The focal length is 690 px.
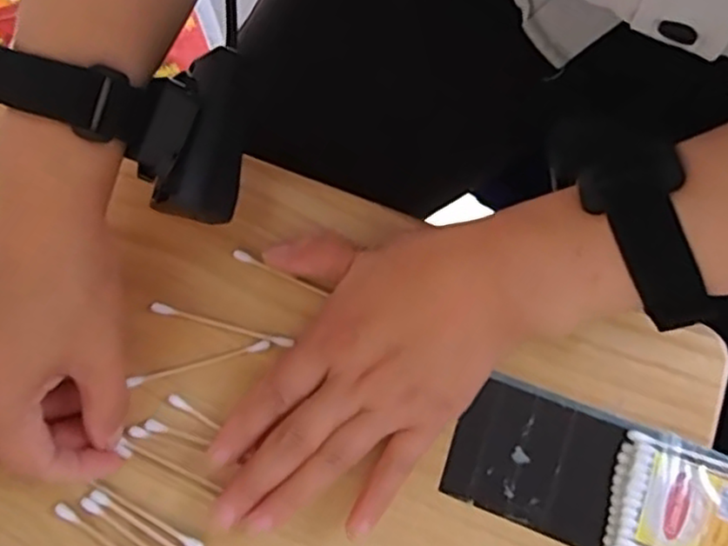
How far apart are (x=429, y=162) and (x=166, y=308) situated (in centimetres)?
17.3

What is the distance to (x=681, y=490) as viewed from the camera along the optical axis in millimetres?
322

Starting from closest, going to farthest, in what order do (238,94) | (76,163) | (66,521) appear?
(76,163) < (238,94) < (66,521)

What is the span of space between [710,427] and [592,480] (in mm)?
61

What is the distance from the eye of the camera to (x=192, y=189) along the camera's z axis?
27.4cm

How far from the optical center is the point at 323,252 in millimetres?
323

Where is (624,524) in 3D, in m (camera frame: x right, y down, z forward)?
(0.114, 0.110, 0.318)

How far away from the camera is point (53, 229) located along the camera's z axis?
25.7 cm

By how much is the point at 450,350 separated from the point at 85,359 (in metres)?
0.15

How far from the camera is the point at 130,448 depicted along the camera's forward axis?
321 millimetres

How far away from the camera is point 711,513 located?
319 millimetres

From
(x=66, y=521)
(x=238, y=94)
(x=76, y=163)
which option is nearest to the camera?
(x=76, y=163)

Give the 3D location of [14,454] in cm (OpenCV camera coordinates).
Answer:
(-14.0, 7.2, 27.7)

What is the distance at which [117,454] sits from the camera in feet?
1.05

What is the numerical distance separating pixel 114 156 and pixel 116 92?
0.081 feet

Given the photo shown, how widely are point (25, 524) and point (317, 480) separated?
0.443 feet

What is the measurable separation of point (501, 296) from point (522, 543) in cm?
12.1

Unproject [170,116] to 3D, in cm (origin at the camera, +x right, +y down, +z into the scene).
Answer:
(-7.5, -6.1, 26.2)

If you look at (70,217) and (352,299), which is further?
(352,299)

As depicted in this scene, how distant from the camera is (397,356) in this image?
29.6 cm

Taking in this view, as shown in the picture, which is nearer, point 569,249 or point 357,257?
point 569,249

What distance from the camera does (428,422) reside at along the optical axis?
0.31 metres
